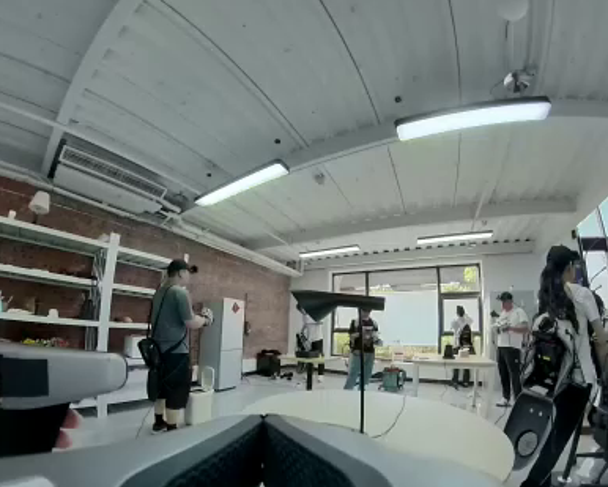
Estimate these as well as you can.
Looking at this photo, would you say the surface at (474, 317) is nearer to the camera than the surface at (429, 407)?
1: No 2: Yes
1
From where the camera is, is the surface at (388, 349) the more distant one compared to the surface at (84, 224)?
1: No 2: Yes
2
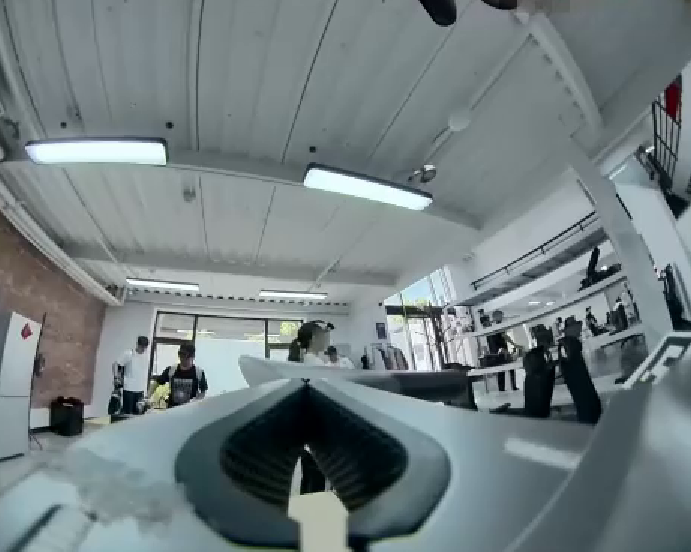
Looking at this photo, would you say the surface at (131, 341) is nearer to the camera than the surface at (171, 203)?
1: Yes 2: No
2
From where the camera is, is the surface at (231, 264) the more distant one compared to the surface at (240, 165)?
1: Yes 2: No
1
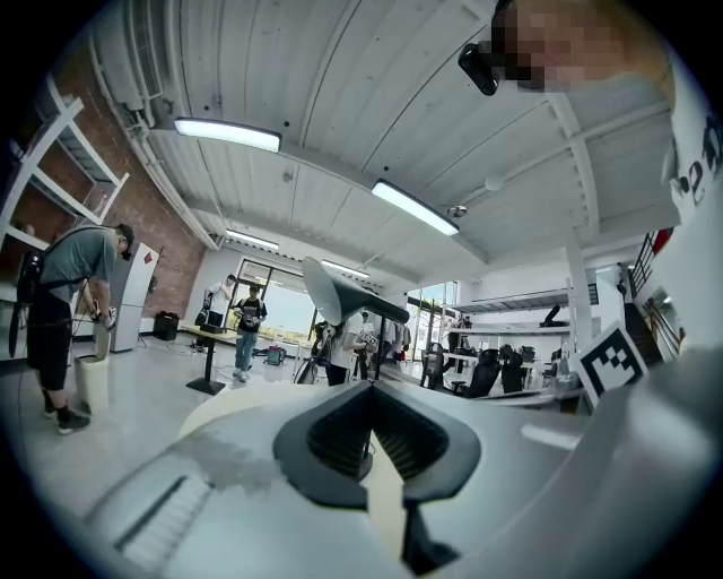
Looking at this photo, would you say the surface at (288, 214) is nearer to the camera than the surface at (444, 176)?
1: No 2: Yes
1
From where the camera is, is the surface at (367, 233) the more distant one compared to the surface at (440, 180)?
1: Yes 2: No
1
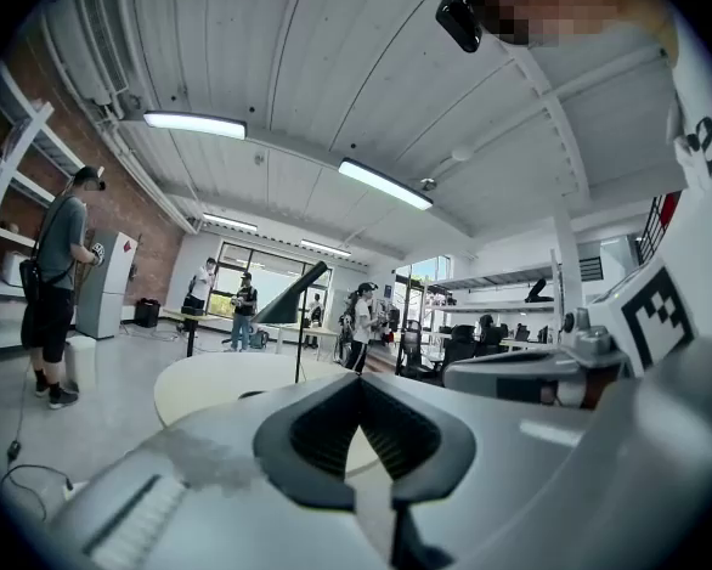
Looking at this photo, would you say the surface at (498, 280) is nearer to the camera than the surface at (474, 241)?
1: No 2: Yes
2
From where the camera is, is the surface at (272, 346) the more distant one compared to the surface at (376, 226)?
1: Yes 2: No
1
